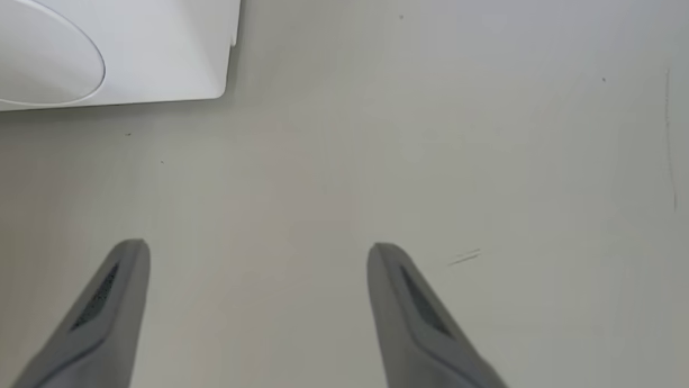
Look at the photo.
[request] Is the camera more than 20 in away from the surface at [633, 86]? Answer yes or no.
[reply] No
[request] Is the camera more than 6.1 in away from the surface at [587, 39]? Answer yes or no.
[reply] Yes
[request] Is the camera more than 30 in away from the surface at [223, 215]? Answer yes or no.
[reply] No
